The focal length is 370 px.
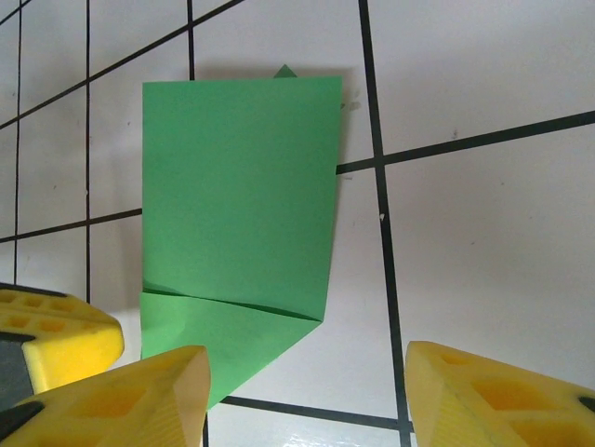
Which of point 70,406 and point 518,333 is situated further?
point 518,333

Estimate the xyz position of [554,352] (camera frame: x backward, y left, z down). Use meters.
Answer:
(-0.114, -0.081, 0.039)

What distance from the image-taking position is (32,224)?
0.28m

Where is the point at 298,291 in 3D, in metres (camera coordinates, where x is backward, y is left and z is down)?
(-0.157, -0.001, 0.027)

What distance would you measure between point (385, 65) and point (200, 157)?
94 millimetres

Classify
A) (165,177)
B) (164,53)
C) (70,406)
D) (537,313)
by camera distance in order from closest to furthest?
(70,406) < (537,313) < (165,177) < (164,53)

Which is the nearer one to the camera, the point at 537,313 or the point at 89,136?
the point at 537,313

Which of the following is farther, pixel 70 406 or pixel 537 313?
pixel 537 313

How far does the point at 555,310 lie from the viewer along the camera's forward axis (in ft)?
0.38

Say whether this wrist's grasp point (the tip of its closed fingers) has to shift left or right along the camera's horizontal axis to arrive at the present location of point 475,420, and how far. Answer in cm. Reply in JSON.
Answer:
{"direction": "right", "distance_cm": 2.6}

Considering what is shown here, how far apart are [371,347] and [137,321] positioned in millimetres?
140

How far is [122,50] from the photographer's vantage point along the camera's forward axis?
23.7 cm

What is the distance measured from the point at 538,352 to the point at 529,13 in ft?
0.37

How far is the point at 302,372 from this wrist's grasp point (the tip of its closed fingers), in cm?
7.0

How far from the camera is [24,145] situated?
29.5cm

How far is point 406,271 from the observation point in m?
0.14

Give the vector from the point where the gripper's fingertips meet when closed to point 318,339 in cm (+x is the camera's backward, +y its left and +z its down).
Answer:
(-6.1, -0.7, 1.3)

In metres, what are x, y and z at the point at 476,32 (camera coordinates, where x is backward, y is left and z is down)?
(-0.132, -0.065, -0.071)

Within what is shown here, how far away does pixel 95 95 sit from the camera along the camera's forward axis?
0.25 m

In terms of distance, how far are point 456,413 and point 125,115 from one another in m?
0.24

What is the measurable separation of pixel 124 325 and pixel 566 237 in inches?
8.73

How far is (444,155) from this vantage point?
0.13 metres

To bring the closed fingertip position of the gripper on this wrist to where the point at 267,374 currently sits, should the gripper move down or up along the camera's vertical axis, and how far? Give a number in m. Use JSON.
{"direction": "down", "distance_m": 0.032}

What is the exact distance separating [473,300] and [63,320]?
165mm

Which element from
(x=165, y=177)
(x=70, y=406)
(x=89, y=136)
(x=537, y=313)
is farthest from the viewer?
(x=89, y=136)

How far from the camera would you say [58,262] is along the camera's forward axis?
0.26 m

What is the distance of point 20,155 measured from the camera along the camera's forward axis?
0.30m
